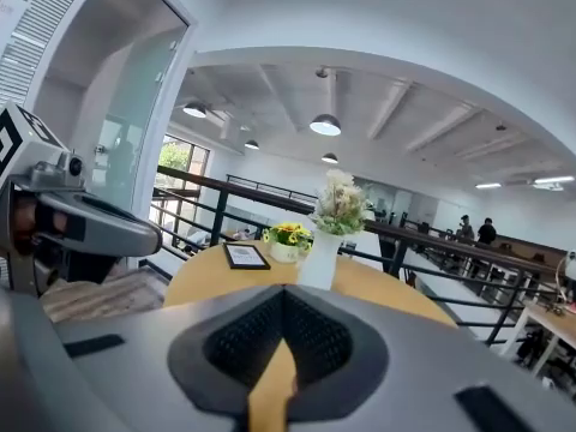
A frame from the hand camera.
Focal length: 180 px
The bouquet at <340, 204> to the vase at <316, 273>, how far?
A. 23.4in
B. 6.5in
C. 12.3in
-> B. 6.5in
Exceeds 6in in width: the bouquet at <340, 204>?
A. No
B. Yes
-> A. No
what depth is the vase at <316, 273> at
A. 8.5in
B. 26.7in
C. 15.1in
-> C. 15.1in
